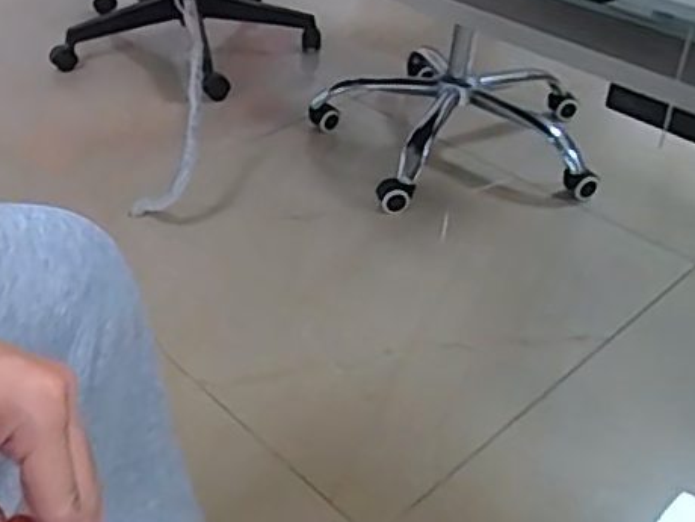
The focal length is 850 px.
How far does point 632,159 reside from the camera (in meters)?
1.767

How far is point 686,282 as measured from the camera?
4.624ft

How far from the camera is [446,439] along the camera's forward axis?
1121 millimetres

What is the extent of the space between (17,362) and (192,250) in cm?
111.5

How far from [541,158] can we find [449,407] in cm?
63.5

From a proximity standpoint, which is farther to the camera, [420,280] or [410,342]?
[420,280]

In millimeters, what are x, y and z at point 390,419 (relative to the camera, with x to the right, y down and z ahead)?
(54, 205, 1133)

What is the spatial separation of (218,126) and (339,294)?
53.6 centimetres

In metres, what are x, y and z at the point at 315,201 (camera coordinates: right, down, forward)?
(-0.061, -0.109, 1.567)

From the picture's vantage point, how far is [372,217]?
1524mm

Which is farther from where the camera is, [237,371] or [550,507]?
[237,371]

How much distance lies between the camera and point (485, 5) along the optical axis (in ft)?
2.923

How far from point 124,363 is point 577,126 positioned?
1.453 meters

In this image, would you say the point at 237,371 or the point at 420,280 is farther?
the point at 420,280

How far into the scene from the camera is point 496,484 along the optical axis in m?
1.082

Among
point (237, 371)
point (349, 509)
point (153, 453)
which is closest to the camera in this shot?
point (153, 453)

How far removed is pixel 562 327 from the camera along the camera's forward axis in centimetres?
131.3

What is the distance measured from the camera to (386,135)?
68.73 inches

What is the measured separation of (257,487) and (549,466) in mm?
368

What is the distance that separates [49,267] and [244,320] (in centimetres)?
84.5

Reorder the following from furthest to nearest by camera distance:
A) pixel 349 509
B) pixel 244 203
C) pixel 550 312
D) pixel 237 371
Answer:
pixel 244 203 > pixel 550 312 > pixel 237 371 > pixel 349 509

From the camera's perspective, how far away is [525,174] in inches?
64.95

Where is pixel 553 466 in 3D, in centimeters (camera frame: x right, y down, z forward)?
(25.6, 25.6, 111.0)
